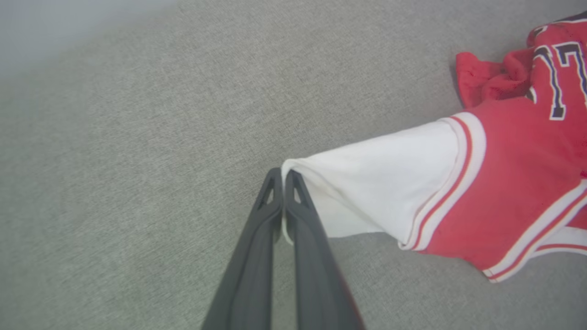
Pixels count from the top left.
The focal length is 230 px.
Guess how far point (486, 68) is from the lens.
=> Around 19.8 cm.
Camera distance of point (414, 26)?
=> I'd say 22.4 cm.
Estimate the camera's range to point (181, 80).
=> I'd estimate 19.5 cm.
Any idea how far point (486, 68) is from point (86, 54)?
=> About 38.3 cm, straight-line.
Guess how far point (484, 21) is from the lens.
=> I'd estimate 23.3 cm.
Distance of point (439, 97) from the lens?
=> 19.7 cm, roughly.
